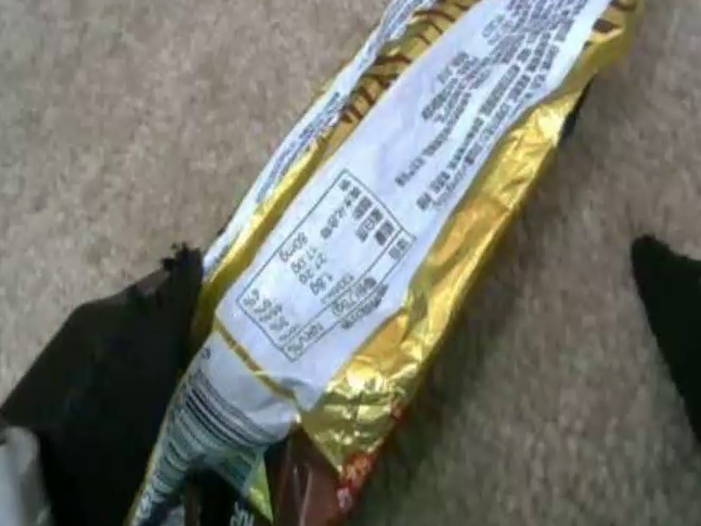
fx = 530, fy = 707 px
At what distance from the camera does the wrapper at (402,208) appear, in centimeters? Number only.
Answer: 12.0
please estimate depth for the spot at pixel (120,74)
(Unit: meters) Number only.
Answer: 0.197
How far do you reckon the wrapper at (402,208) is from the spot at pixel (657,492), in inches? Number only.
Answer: 2.7
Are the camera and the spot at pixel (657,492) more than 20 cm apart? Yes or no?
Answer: no
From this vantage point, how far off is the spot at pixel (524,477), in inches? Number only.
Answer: 4.5
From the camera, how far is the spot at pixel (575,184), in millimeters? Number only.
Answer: 131
